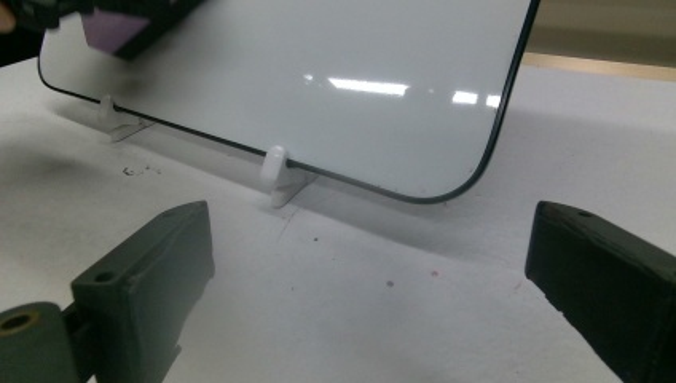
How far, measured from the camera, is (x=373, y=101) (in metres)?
0.17

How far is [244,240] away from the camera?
0.613 ft

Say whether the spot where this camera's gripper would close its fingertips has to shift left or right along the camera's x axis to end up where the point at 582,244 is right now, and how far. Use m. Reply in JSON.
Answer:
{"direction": "right", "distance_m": 0.045}

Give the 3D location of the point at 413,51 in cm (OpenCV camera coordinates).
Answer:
(3.7, -6.8, 16.7)

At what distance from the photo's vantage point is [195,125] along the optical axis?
0.738 feet

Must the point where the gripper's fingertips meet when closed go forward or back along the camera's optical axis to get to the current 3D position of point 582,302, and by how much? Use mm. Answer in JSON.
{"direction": "back", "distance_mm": 35}

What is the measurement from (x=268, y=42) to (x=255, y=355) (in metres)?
0.17

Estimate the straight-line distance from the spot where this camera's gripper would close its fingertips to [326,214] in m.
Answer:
0.09

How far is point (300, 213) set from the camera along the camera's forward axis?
7.90 inches

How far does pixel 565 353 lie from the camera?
0.433 ft

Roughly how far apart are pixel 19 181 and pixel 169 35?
0.485ft

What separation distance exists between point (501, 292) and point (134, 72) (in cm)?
28.0

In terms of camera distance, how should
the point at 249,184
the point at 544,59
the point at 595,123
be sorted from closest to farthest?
the point at 249,184
the point at 595,123
the point at 544,59

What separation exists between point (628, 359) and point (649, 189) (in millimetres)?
184

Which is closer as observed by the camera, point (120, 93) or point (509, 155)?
point (509, 155)

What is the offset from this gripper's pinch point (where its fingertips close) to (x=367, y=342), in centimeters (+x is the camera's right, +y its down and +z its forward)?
(0.4, 5.3, 2.8)

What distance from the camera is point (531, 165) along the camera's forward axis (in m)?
0.22

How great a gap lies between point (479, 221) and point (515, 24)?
96mm

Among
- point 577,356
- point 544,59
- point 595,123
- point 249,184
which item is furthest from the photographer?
point 544,59

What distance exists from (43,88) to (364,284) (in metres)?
0.42

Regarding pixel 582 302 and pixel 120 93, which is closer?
pixel 582 302

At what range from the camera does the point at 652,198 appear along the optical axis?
19.2 cm

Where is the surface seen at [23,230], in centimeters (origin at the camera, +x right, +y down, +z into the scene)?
(-18.6, 2.3, 20.4)

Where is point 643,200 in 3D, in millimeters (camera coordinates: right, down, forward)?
(172, 4, 192)

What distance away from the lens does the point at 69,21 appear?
29.8cm

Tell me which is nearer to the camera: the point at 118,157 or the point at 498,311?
the point at 498,311

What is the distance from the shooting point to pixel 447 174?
15.8 cm
